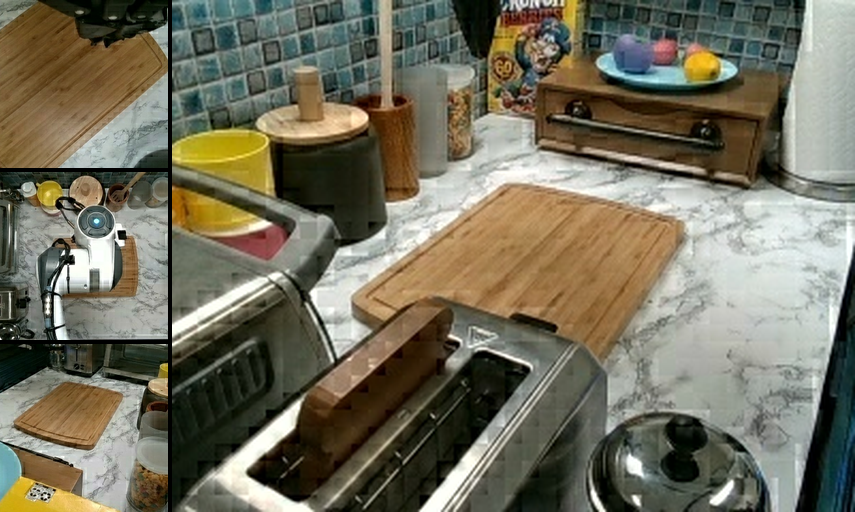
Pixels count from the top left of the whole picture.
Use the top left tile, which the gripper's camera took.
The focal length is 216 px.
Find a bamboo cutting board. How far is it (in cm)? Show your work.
Location: (52, 94)
Opposite edges: (9, 23), (94, 135)
Apparent size = √((94 − 9)² + (135 − 23)²) = 141 px
Real size ≈ 29.7 cm
Distance = focal length × real size ÷ apparent size = 216 × 29.7 ÷ 141 = 45.5 cm
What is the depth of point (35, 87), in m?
0.439
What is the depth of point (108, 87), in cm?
43.6
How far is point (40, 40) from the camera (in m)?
0.460
